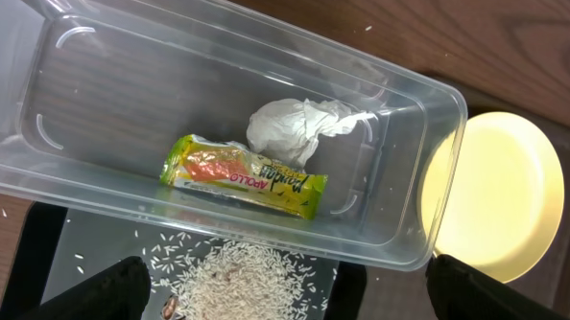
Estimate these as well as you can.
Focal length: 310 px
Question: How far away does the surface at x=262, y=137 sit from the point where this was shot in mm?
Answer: The depth is 259 mm.

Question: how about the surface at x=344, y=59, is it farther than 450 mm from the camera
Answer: no

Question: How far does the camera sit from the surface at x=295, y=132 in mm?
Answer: Approximately 263 mm.

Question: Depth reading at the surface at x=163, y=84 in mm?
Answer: That's 269 mm.

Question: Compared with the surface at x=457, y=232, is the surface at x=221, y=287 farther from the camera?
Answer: no

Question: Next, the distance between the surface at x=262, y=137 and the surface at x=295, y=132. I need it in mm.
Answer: 28 mm

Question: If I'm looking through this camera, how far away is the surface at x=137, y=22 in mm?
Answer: Its depth is about 255 mm.

